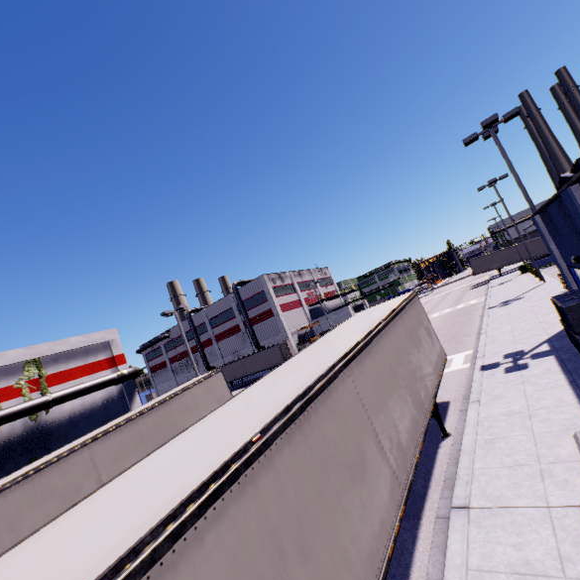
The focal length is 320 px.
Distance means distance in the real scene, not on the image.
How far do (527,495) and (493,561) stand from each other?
1.52m

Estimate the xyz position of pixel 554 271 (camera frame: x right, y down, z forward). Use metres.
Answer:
(27.03, -1.81, 32.56)

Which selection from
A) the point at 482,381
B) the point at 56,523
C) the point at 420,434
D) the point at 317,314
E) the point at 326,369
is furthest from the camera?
the point at 317,314

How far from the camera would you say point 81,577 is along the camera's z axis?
2.38m

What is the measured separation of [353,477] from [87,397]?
91.2 feet

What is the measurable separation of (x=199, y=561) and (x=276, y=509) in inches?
40.9

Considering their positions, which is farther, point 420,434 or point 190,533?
point 420,434

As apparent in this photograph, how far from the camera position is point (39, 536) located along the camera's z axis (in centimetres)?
371

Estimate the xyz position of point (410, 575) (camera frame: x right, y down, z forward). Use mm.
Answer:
(2110, 5004, 5509)

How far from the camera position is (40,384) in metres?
23.6

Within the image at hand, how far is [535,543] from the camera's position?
4.83 m

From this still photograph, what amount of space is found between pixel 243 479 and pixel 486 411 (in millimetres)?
8769

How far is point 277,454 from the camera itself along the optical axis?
12.8ft

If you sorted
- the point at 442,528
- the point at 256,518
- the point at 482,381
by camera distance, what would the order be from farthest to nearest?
the point at 482,381 → the point at 442,528 → the point at 256,518

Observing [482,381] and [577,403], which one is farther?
[482,381]

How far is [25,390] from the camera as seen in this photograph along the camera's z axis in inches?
897

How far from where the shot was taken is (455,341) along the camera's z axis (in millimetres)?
20636

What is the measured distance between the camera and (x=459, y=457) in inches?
300

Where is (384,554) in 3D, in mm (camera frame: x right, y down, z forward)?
(1402, 3960, 4701)

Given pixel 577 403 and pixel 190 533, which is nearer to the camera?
pixel 190 533

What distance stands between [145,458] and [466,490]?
6232 millimetres

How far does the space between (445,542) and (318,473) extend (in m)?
3.50

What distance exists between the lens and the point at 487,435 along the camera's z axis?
8.10m
